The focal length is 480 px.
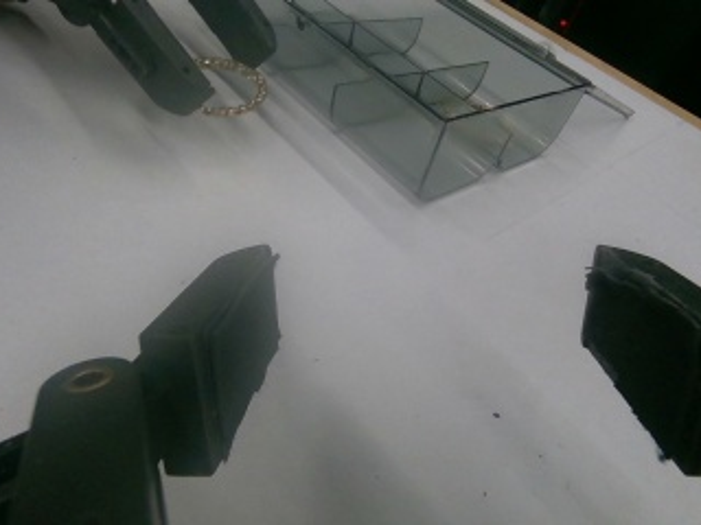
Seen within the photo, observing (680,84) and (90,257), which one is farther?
(680,84)

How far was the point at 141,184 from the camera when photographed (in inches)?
7.27

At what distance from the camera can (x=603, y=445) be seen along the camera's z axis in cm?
14.6

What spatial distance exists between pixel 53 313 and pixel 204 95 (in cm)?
9.2

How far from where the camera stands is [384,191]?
0.700 feet

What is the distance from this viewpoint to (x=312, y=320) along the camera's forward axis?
0.158 metres

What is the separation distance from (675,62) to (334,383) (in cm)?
167.8

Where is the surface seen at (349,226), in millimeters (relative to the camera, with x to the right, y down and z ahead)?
(0, -15, 193)

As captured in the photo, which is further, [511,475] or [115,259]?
[115,259]

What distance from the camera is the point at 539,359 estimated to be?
16.5cm

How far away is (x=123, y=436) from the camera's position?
0.056 meters

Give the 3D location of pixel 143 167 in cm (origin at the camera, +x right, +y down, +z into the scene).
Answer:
(-7.9, -3.7, 19.2)

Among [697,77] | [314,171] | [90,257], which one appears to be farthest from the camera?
[697,77]

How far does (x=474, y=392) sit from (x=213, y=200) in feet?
0.390

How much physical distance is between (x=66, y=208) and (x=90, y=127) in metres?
0.049

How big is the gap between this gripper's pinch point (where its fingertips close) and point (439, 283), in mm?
72

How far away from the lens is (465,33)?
0.942 feet

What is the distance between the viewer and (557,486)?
0.134 metres

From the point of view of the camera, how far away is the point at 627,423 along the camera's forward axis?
154 mm

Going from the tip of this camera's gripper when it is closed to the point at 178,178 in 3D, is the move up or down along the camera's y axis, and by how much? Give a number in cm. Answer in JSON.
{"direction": "up", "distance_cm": 3.9}

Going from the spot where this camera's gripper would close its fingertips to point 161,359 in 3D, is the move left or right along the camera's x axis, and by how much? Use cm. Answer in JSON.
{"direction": "left", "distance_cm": 4.5}

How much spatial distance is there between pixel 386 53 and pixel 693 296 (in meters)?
0.277

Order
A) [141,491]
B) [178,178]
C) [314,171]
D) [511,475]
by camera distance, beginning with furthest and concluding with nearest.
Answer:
[314,171], [178,178], [511,475], [141,491]

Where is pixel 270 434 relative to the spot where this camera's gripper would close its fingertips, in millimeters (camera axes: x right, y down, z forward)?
(-40, 40, 19)

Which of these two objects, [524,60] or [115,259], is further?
[524,60]

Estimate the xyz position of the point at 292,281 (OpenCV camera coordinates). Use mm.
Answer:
(-20, 6, 168)
